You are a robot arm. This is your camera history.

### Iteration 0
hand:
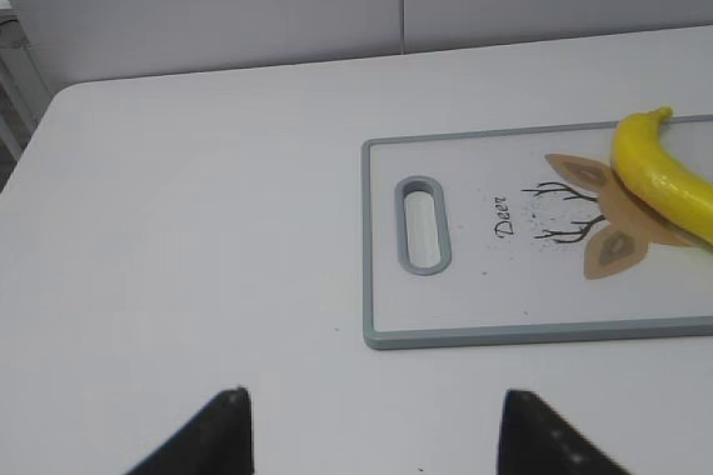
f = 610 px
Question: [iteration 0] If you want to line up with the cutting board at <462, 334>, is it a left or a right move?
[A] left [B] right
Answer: B

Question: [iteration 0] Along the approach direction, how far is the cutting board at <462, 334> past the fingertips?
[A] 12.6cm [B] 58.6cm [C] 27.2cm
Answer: C


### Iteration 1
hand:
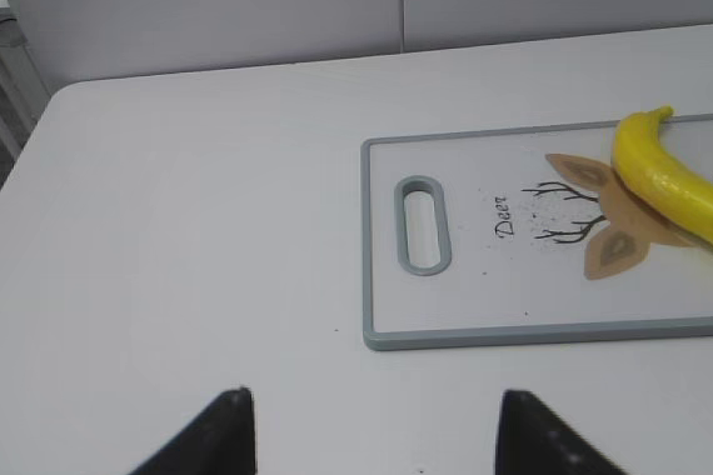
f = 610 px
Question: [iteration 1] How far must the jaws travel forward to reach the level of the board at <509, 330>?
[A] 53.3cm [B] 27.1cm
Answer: B


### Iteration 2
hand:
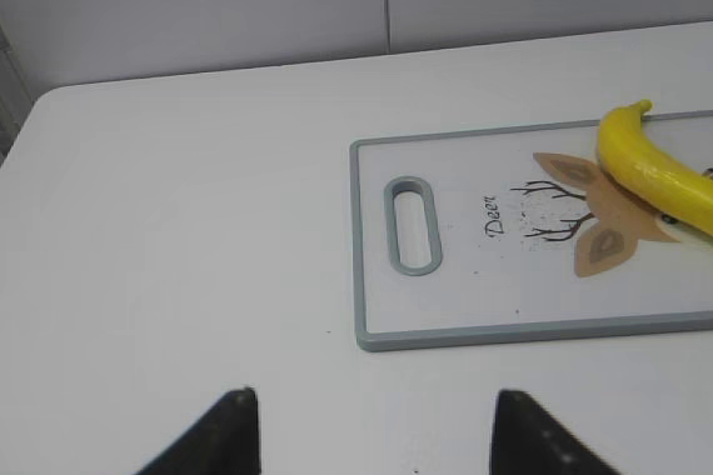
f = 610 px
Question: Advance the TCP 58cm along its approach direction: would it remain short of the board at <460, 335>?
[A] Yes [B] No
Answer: B

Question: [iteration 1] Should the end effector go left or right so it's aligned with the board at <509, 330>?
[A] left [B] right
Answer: B

